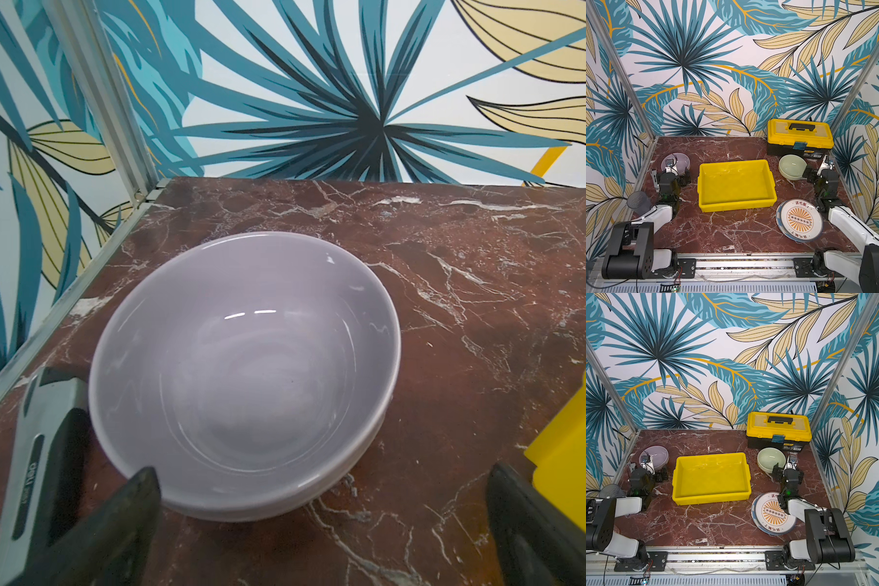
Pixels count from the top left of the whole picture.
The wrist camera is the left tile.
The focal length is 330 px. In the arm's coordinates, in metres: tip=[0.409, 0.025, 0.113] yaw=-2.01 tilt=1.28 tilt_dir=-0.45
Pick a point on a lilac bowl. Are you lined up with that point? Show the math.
Lilac bowl: pixel (245, 369)
Going straight down, the gripper lands at: (317, 559)
Error right in the image ~ -0.050 m
Error up in the image ~ 0.099 m
Image right, in the arm's axes = (cos(yaw), sin(yaw)) = (cos(-2.01), sin(-2.01)) = (-0.425, -0.905)
Image up, in the arm's axes = (-sin(yaw), cos(yaw)) = (0.905, -0.425)
Move = error right * image right + error up * image up = -0.050 * (-0.425, -0.905) + 0.099 * (0.905, -0.425) = (0.111, 0.003) m
Goal = tip + move = (0.409, 0.025) + (0.111, 0.003) = (0.520, 0.028) m
Distance to move = sqrt(0.111**2 + 0.003**2) = 0.111 m
Lined up (within 0.02 m)? 0.111 >= 0.02, so no
